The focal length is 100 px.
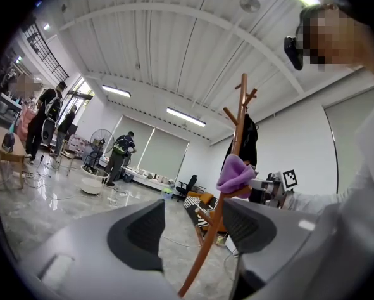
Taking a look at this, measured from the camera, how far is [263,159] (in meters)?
1.540

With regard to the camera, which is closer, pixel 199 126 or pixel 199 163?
pixel 199 126

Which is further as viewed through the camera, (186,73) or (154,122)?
(154,122)

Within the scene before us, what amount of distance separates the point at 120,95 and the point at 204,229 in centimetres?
501.7

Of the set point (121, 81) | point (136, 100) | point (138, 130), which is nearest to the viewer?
point (121, 81)

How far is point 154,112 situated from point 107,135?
7.264ft

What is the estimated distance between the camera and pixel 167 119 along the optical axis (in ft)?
13.039

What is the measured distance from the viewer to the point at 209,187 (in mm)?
3191

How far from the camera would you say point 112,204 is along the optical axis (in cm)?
140.5

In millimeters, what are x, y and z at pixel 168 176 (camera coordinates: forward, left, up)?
(3947, 814, -1099)

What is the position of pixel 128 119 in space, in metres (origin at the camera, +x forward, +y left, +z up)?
(3.961, 2.701, 1.399)

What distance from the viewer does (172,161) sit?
4.088 meters

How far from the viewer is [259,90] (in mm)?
1373

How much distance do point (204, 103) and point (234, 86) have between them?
0.929 m

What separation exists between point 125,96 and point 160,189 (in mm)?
3893

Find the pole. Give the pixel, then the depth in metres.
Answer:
(213,228), 0.254 metres

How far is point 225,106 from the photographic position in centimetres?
217.4

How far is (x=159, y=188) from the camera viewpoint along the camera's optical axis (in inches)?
141.29
